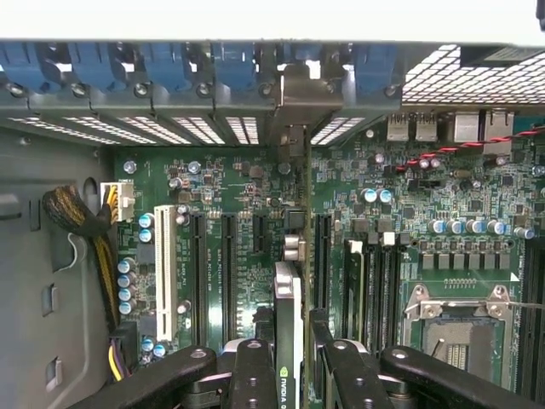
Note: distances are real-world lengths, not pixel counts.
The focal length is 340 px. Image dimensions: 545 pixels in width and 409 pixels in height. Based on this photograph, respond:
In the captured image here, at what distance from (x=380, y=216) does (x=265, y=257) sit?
0.081 meters

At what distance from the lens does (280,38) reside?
6.8cm

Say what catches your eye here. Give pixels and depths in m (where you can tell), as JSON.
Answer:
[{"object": "motherboard", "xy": [229, 183], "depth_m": 0.220}, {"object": "gpu", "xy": [288, 327]}]

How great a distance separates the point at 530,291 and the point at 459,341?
0.059m

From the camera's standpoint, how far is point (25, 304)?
0.482ft

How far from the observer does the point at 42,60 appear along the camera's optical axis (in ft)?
0.317

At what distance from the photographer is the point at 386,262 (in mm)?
222

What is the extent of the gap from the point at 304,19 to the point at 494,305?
237 millimetres

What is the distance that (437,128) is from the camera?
209 millimetres

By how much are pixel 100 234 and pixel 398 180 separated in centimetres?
18.2

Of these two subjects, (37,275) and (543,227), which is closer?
(37,275)

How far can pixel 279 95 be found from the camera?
11.1 centimetres

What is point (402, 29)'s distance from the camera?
69 mm

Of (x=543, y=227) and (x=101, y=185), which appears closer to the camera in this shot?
(x=101, y=185)

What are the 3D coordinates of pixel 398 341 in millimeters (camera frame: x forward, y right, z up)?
(228, 87, -91)

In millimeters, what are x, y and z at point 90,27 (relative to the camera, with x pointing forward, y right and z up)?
(67, -37, 37)

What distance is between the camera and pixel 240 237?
222 millimetres

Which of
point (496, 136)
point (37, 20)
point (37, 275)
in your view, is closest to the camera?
point (37, 20)
